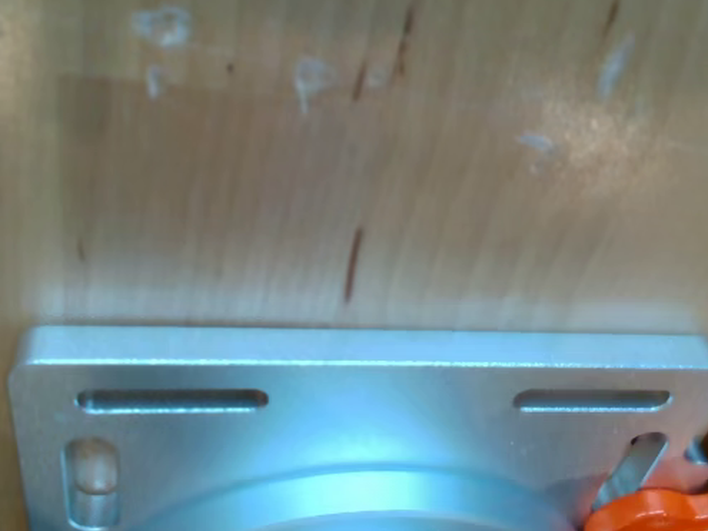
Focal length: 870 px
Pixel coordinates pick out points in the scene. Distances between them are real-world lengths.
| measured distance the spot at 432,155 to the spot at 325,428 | 0.05 m. |
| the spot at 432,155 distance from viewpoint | 0.13 m. |
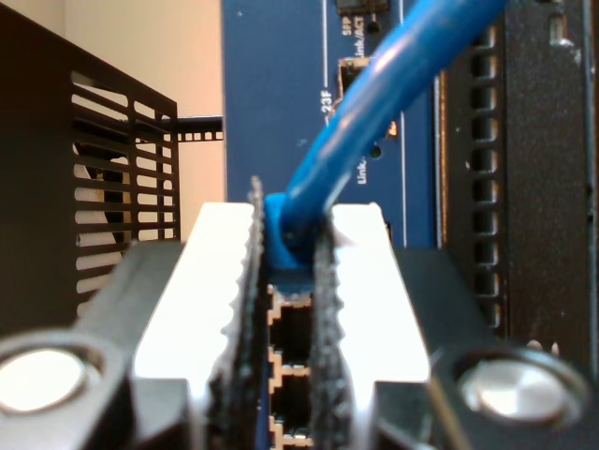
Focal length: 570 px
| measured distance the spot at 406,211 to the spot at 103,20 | 2.45 m. |
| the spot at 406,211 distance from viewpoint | 0.12 m. |
